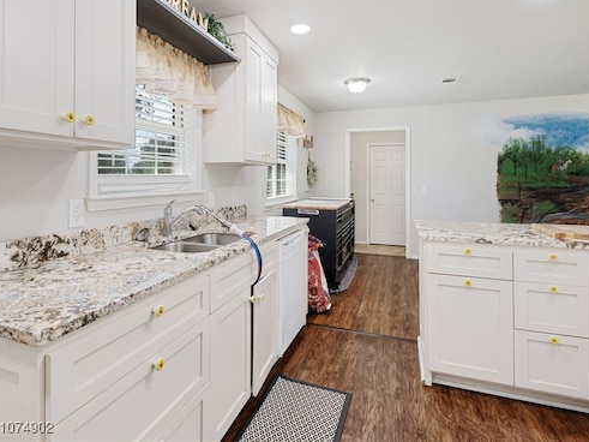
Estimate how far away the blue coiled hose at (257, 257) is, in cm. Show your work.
Endpoints: (245, 232), (256, 284)
Real span ≈ 28.1 cm
Apparent span = √((256 - 245)² + (284 - 232)²) = 53 px
Focal length ≈ 350 px
Depth = focal length × real span / apparent span = 350 × 28.1 / 53 = 185.6 cm
